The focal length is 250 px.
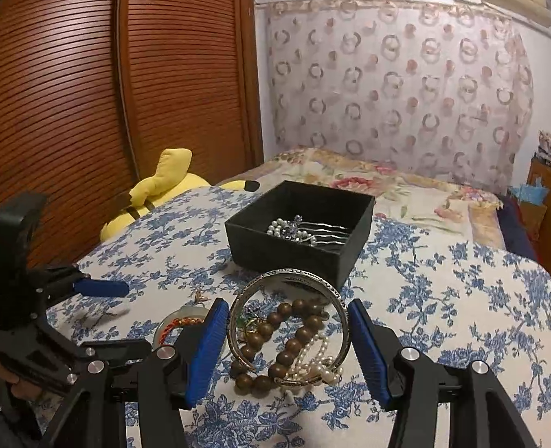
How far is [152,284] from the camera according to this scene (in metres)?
0.270

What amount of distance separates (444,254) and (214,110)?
1.179 meters

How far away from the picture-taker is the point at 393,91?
163.0 centimetres

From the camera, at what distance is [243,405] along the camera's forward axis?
0.147 metres

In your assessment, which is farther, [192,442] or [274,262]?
[274,262]

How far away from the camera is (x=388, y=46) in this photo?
1.455 m

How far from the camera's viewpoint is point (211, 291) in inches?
10.02

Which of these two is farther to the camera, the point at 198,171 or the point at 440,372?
the point at 198,171

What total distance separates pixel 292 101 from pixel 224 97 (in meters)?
1.129

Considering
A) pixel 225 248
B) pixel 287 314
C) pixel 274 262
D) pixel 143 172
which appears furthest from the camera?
pixel 143 172

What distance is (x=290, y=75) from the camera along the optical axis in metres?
1.976

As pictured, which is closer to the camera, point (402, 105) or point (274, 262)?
point (274, 262)

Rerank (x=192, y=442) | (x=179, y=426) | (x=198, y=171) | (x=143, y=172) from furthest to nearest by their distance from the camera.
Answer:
(x=198, y=171) > (x=143, y=172) > (x=192, y=442) > (x=179, y=426)

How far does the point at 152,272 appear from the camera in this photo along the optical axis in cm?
29.0

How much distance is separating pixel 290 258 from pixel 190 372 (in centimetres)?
16.9

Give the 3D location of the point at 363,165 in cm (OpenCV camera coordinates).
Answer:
(51.1, -35.2, 138.5)

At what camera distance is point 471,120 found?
4.497ft

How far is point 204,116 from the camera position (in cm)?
108.8

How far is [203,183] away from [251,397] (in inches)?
28.03

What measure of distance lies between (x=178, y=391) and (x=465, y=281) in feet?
0.967

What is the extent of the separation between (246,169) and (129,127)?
79.8cm

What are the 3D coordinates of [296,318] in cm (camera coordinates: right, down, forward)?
(1.9, 8.5, 21.5)

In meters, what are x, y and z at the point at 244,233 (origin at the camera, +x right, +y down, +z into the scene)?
(-0.030, 0.009, 0.249)
